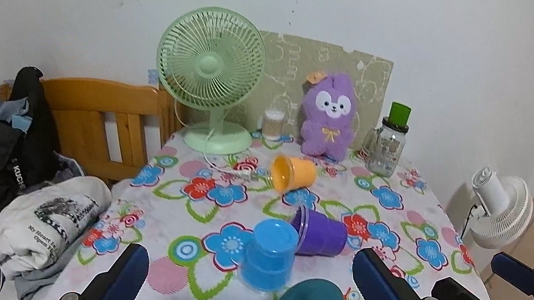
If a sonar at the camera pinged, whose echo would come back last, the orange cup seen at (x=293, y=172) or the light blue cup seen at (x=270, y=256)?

The orange cup.

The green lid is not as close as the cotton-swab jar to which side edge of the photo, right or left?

Left.

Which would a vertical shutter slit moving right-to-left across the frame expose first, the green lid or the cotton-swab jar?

The green lid.

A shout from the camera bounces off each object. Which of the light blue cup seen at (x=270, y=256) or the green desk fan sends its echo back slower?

The green desk fan.

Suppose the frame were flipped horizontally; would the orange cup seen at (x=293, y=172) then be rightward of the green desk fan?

No.

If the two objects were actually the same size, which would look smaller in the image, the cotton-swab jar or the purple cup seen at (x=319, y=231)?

The cotton-swab jar.

